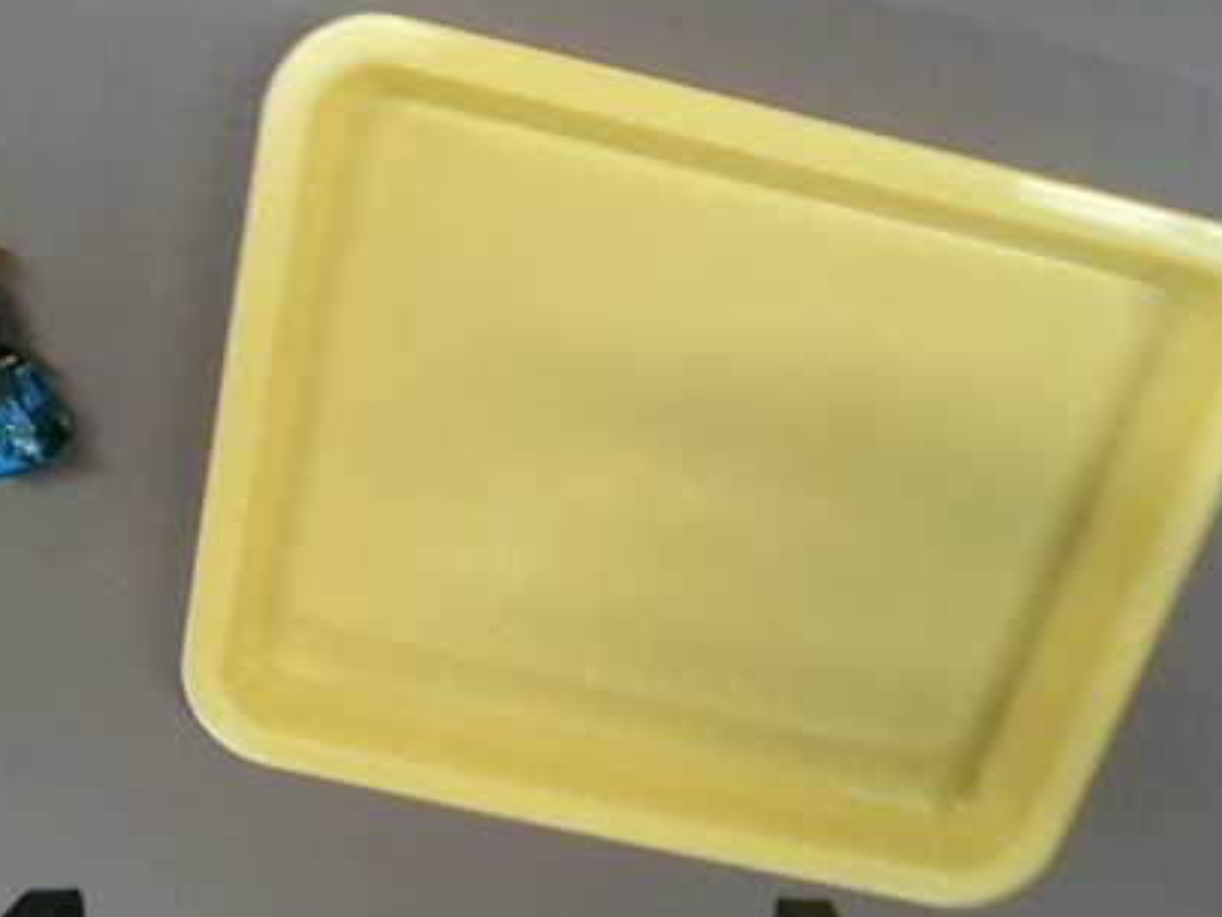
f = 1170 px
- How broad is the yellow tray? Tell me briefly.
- About 333 millimeters across.
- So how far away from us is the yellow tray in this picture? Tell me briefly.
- Roughly 417 millimeters from the viewpoint.
